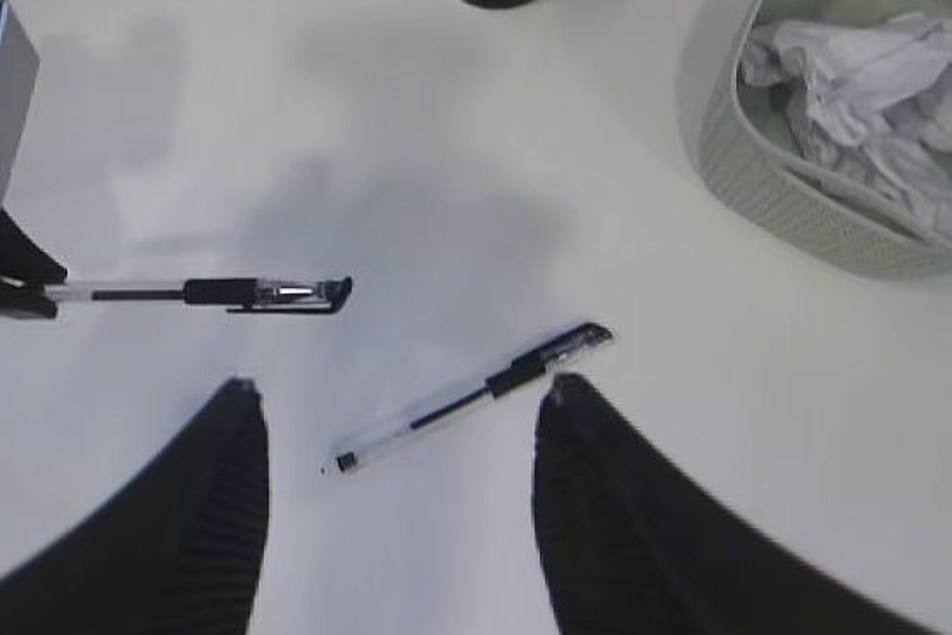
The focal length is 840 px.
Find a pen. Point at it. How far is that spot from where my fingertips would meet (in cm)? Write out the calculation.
Where the fingertips would meet: at (395, 401), depth ~ 12.1 cm
Pen: at (535, 363), depth ~ 42.5 cm
Forward = object depth - fingertip depth = 42.5 - 12.1 = 30.4 cm
Right of the fingertips ~ 6.7 cm
Down from the fingertips ~ 4.5 cm
Distance = sqrt(forward**2 + right**2 + down**2) = sqrt(30.4**2 + 6.7**2 + 4.5**2) = 31.5 cm
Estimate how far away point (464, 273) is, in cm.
44.8
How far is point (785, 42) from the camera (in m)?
0.422
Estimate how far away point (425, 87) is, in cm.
48.5
